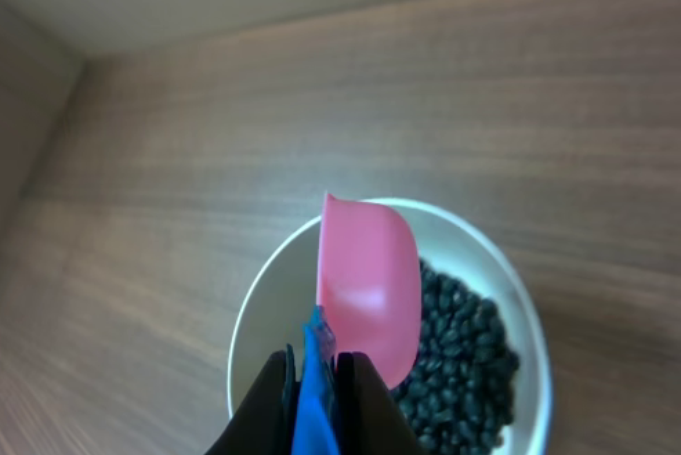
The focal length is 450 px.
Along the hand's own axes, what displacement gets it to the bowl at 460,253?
7.3 cm to the right / 5.0 cm down / 13.7 cm forward
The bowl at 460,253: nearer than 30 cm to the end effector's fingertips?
Yes
